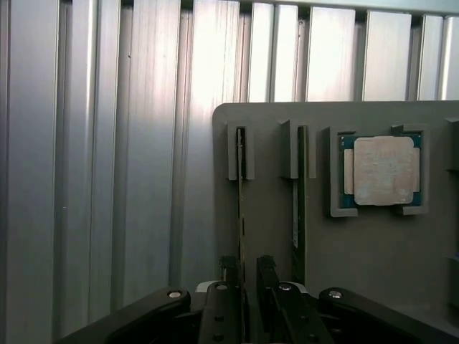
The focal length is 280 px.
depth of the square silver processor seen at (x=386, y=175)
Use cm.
17.6 centimetres
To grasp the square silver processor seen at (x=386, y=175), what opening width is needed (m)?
0.043 metres
